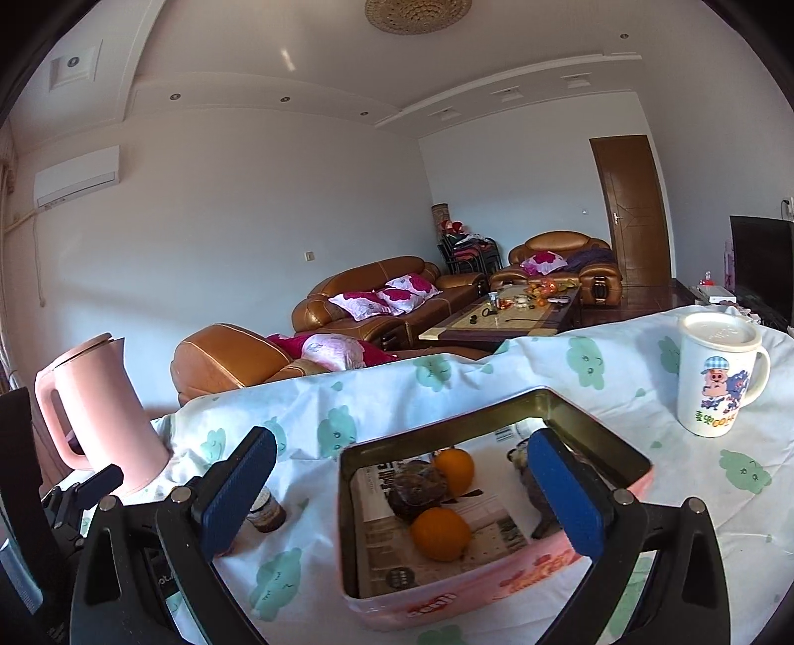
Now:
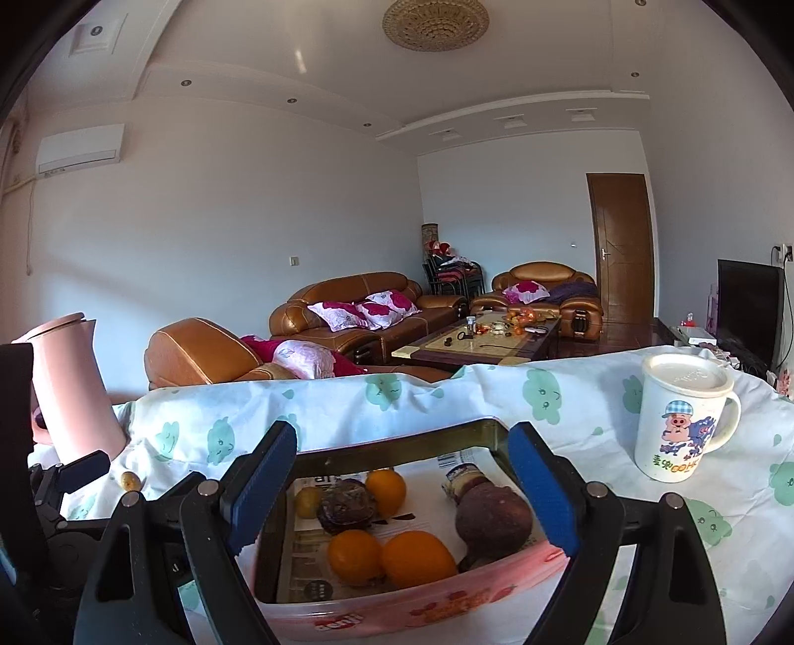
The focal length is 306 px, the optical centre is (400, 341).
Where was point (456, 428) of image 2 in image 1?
[511, 401]
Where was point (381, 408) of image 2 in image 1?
[433, 389]
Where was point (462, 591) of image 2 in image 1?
[546, 555]
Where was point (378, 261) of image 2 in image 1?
[393, 247]
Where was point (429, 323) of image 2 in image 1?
[451, 303]
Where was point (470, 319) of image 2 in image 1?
[492, 295]
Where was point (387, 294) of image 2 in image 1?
[406, 278]
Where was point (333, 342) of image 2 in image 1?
[359, 331]
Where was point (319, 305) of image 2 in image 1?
[340, 297]
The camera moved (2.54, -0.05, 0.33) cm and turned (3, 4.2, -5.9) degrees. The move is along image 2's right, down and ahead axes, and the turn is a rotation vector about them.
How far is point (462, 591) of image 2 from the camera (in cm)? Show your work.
Same point in image 1: (546, 555)
Lens distortion: too large to triangulate
Depth by eye ≈ 11.2 cm
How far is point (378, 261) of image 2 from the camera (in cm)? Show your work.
Same point in image 1: (393, 247)
Lens distortion: small
Corrected for the turn = (393, 247) rotated by (-3, -4.2, 5.9) degrees = (380, 263)
Disparity in x = 380 - 378 = 2 px, too small to triangulate
Depth by eye ≈ 377.8 cm
